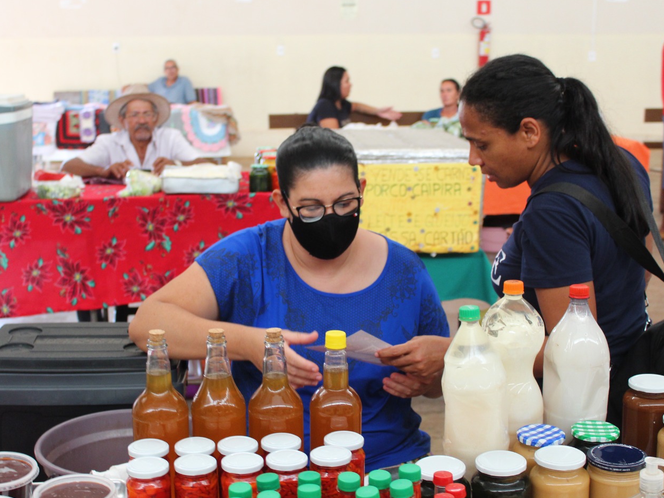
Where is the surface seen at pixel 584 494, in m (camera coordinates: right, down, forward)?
(0.41, 0.40, 1.23)

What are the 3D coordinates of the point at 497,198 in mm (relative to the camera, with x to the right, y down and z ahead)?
(1013, -311, 4673)

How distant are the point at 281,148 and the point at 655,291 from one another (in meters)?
4.74

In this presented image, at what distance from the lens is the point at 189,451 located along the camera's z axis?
4.06ft

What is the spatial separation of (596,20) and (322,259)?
1088cm

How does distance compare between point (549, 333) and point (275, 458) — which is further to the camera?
point (549, 333)

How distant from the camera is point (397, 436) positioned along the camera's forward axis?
1928mm

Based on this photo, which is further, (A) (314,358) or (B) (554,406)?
(A) (314,358)

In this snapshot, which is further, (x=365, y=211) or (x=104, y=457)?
(x=365, y=211)

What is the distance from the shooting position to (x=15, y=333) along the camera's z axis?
2312 millimetres

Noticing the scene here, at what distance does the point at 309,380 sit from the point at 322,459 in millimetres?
384

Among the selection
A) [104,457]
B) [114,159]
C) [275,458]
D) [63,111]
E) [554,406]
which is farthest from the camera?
[63,111]

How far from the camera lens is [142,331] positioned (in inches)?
75.8

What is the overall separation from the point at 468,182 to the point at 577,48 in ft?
28.1

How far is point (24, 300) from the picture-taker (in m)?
3.82

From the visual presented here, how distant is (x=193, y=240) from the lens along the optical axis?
12.8 ft

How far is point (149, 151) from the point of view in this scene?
506cm

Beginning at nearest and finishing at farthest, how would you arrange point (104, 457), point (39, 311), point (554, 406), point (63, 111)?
point (554, 406) → point (104, 457) → point (39, 311) → point (63, 111)

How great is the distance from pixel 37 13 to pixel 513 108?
10466 mm

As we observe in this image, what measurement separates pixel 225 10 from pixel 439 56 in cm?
322

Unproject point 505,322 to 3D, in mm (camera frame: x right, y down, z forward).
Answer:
(317, 135, 1392)

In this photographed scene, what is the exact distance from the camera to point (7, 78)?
10871mm

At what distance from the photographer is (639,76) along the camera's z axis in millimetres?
11757
